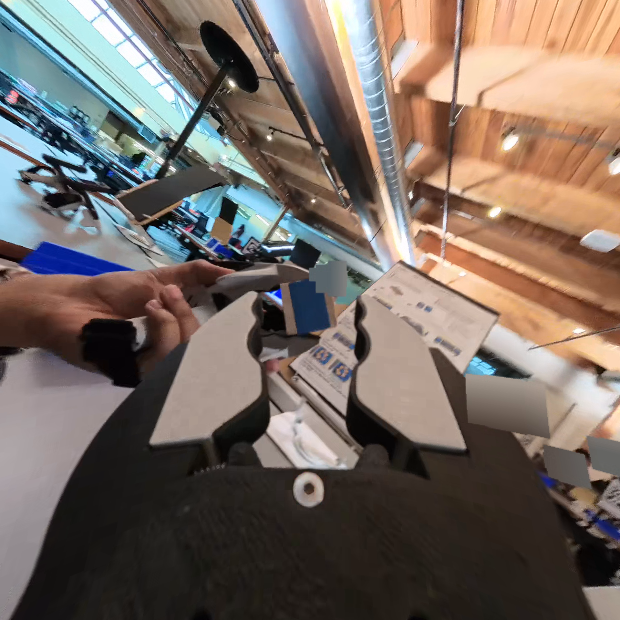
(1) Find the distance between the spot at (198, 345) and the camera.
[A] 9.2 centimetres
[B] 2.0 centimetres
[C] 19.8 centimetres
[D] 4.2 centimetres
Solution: A
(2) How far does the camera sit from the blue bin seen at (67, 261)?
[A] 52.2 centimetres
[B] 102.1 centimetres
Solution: A
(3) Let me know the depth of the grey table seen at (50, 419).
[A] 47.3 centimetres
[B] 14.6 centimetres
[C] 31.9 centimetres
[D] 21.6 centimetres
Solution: C
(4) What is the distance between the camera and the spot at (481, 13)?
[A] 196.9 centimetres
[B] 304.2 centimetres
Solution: A
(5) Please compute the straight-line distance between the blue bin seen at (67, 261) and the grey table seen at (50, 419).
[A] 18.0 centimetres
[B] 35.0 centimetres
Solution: B
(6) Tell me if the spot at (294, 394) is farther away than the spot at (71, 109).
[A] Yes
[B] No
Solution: B
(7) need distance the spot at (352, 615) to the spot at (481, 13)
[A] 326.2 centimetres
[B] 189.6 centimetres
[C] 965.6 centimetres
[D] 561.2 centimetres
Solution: A
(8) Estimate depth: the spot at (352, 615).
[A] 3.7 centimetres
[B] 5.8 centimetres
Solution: A
